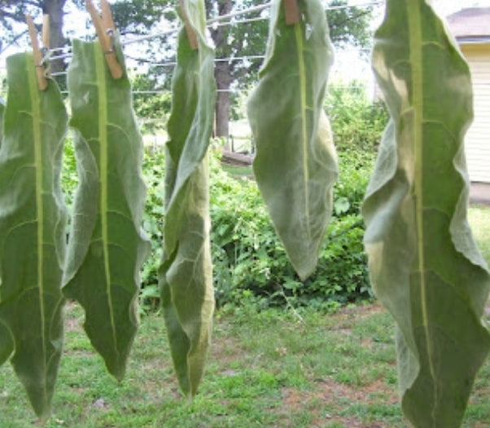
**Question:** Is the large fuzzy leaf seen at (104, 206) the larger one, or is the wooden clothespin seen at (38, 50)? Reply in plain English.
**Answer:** The large fuzzy leaf, I'd say.

